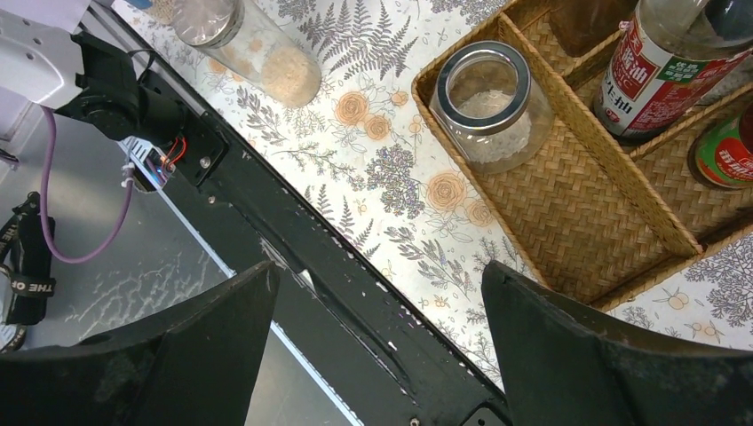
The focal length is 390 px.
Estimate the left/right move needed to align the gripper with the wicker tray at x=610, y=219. Right by 204 mm
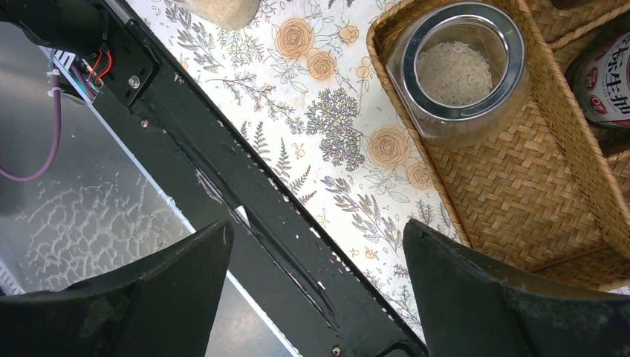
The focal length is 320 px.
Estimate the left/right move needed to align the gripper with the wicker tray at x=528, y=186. Right by 186 mm
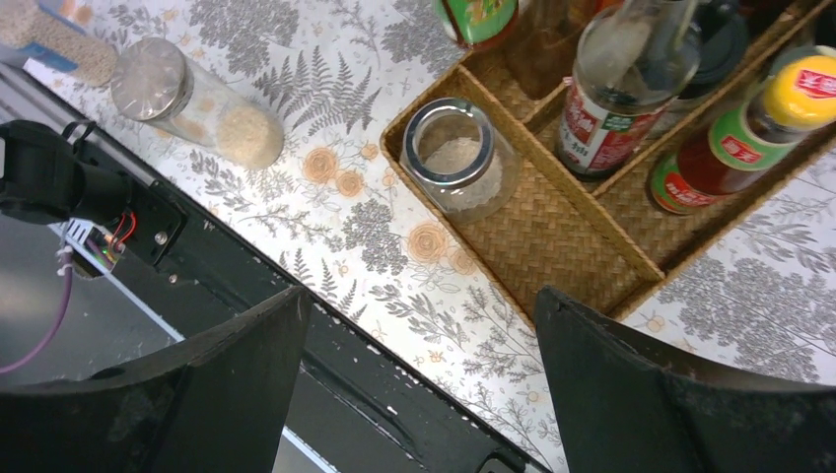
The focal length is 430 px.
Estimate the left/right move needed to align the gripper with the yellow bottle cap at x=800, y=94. Right by 176 mm
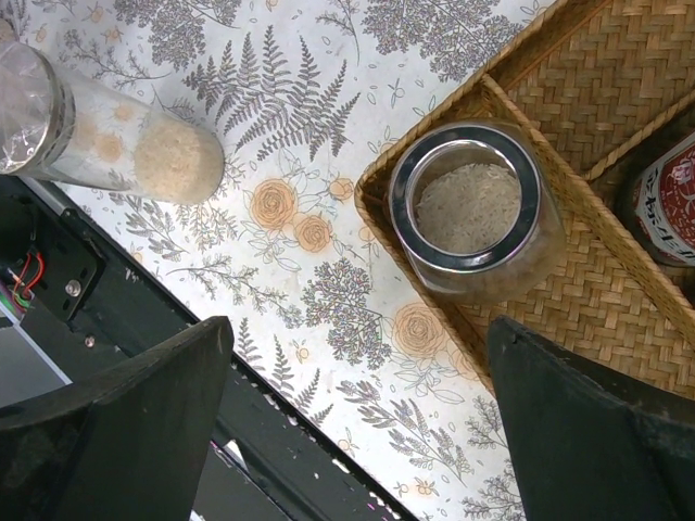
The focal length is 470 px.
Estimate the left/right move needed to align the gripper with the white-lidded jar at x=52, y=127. Left by 155 mm
